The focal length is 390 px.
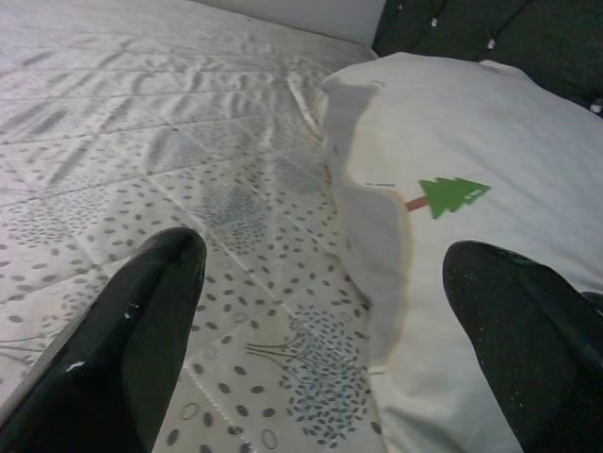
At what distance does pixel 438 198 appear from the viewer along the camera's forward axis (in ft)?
0.916

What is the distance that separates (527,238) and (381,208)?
0.114 metres

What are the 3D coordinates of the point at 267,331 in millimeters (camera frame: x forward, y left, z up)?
(285, 29, -78)

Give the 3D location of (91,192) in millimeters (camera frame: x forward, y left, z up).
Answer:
(352, 198, 31)

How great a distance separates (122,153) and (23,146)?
89mm

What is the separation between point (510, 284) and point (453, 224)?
7.64 inches

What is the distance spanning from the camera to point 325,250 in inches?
15.10

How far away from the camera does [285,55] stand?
94.3 centimetres

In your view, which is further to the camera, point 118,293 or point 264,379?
point 264,379

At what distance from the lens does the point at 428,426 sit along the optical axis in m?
0.224

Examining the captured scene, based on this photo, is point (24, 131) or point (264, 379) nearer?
point (264, 379)

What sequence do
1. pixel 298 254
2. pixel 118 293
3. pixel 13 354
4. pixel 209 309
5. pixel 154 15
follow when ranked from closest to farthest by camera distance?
pixel 118 293 → pixel 13 354 → pixel 209 309 → pixel 298 254 → pixel 154 15

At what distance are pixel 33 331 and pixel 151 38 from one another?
2.346 feet

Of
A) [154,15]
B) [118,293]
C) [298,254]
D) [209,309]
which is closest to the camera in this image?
[118,293]

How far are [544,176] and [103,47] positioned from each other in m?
0.712

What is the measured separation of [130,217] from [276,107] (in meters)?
0.389

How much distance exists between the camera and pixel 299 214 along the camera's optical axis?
0.422 m

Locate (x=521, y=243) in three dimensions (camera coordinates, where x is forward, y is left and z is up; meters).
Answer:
(0.232, -0.130, -0.010)

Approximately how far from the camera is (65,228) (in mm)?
309

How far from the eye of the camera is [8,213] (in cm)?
30.6

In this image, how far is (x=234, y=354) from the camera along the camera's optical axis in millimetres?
261

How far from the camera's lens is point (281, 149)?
0.536 metres

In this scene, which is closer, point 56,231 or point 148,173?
point 56,231
